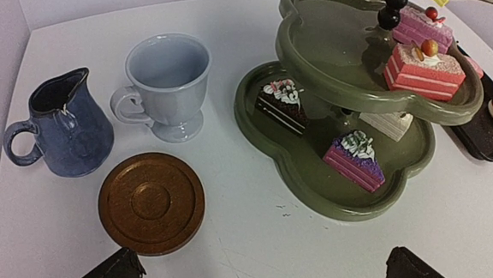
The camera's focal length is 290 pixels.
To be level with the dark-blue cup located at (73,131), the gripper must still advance 15 cm.
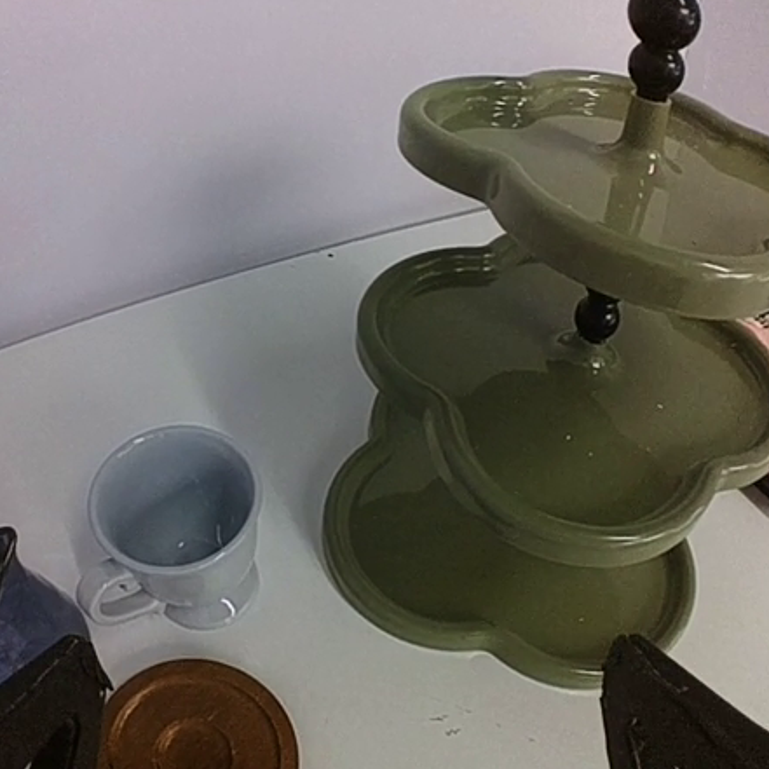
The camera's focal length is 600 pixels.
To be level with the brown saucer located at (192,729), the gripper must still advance 10 cm.
